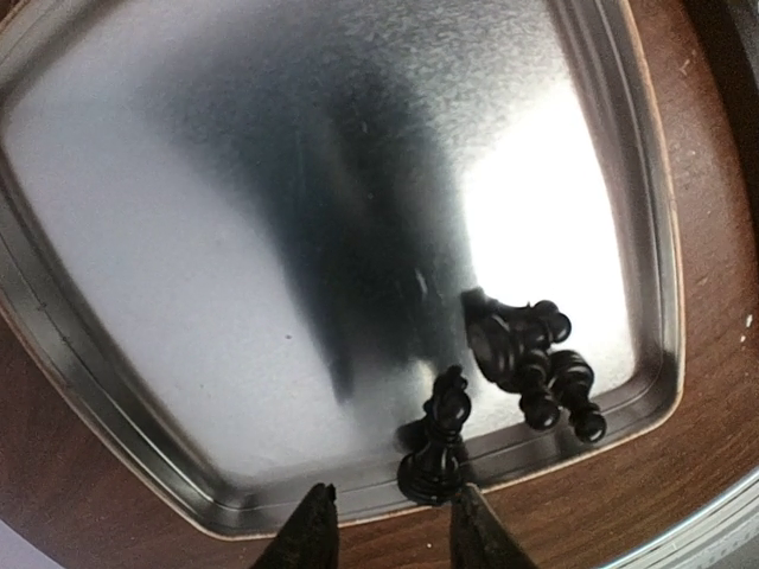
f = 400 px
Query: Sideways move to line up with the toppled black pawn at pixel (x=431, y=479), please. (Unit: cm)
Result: 1.0 cm right
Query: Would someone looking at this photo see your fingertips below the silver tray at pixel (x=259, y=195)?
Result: yes
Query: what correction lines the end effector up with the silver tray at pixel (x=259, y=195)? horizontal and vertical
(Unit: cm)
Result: 3.0 cm left, then 7.3 cm up
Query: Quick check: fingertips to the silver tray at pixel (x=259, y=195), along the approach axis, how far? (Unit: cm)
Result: 2.1 cm
